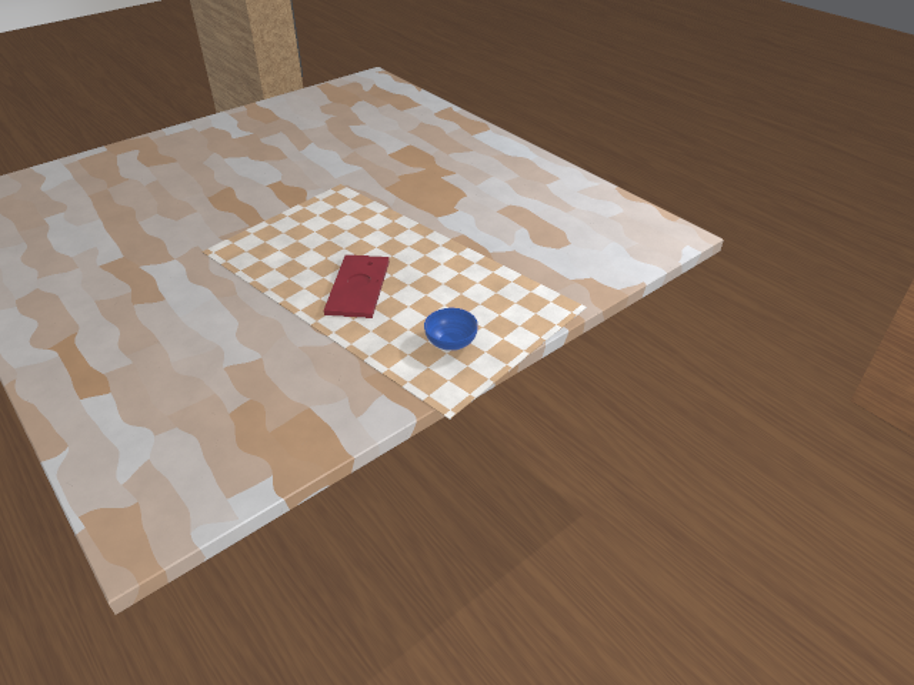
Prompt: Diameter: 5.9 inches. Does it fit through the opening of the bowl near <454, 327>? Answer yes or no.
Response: no

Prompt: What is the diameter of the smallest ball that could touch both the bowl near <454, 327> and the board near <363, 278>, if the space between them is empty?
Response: 4.0 inches

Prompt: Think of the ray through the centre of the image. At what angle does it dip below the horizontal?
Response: 41 deg

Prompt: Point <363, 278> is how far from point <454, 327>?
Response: 8.1 inches

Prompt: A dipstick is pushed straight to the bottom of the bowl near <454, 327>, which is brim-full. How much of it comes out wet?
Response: 1.3 inches

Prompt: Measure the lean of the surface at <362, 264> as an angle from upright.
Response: 89 deg

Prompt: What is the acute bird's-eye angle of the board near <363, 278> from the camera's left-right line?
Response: 84 deg

